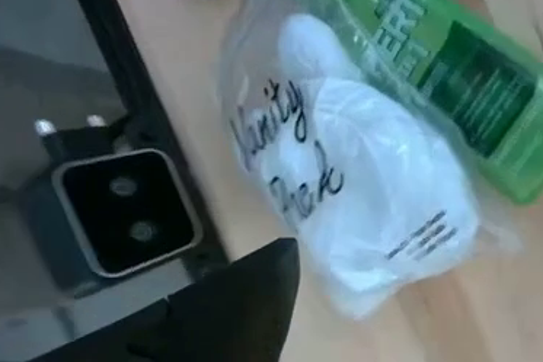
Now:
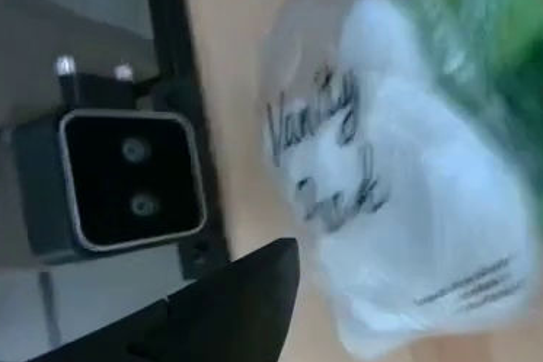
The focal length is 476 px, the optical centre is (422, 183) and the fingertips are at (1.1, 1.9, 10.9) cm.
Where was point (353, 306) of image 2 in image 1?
[337, 276]
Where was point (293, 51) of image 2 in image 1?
[241, 71]
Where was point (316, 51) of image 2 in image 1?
[261, 68]
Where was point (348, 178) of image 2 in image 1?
[309, 170]
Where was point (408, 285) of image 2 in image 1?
[375, 246]
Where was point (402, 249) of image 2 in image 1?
[365, 219]
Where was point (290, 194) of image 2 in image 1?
[266, 192]
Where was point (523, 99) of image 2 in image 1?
[450, 80]
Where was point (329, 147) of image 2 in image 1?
[288, 147]
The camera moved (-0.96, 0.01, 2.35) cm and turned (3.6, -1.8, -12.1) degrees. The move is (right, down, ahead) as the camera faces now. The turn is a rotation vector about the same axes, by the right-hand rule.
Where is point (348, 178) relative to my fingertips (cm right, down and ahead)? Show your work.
Match in image 1: (309, 170)
Lens distortion: small
Corrected for the turn = (309, 170) rotated by (-3.6, 1.8, 12.1) degrees = (327, 178)
Parallax in x = 327 - 348 = -21 px
Pixels from centre = 327 - 422 = -95 px
Depth = (focal length * move right - pixels from centre * move ahead) / parallax = (476 * (-0.96) - (-95) * 2.35) / (-21) = (-456.96 - (-223.25)) / (-21) = -233.71 / (-21) = 11.1 cm
Right of the camera = (x - centre x) * depth / focal length = (348 - 422) * 11.1 / 476 = -1.7 cm
Down from the camera = (y - centre y) * depth / focal length = (178 - 183) * 11.1 / 476 = -0.1 cm
From the fingertips = (right, down, depth) - fingertips = (-1.7, -0.1, 11.1) - (1.1, 1.9, 10.9) = (-2.8, -2.0, 0.2) cm
Between the fingers? maybe
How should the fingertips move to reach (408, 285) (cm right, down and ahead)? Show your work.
Match in image 1: (375, 246)
Lens distortion: small
Corrected for the turn = (375, 246) rotated by (-3.6, 1.8, 12.1) degrees = (374, 266)
Parallax in x = 374 - 408 = -34 px
Pixels from centre = 374 - 422 = -48 px
Depth = (focal length * move right - pixels from centre * move ahead) / parallax = (476 * (-0.96) - (-48) * 2.35) / (-34) = (-456.96 - (-112.8)) / (-34) = -344.16 / (-34) = 10.1 cm
Right of the camera = (x - centre x) * depth / focal length = (408 - 422) * 10.1 / 476 = -0.3 cm
Down from the camera = (y - centre y) * depth / focal length = (285 - 183) * 10.1 / 476 = 2.2 cm
From the fingertips = (right, down, depth) - fingertips = (-0.3, 2.2, 10.1) - (1.1, 1.9, 10.9) = (-1.4, 0.3, -0.8) cm
Between the fingers? yes
